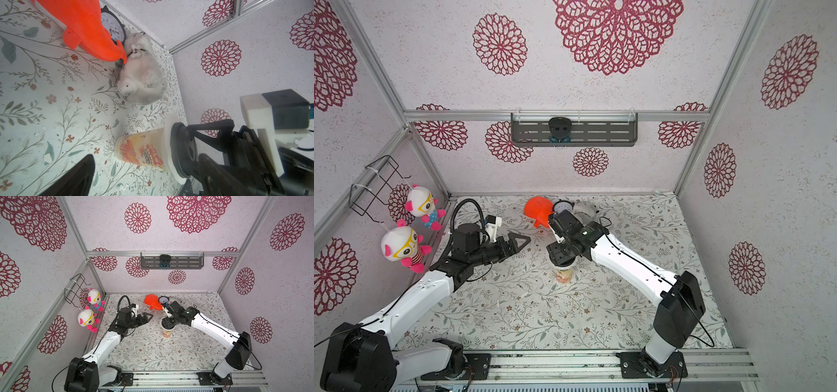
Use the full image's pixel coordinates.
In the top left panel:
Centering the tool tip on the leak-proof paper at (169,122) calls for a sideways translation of 3.8 cm to the right.
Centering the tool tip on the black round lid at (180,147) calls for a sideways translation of 5.2 cm to the right.
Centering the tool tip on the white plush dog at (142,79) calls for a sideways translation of 1.7 cm to the left.
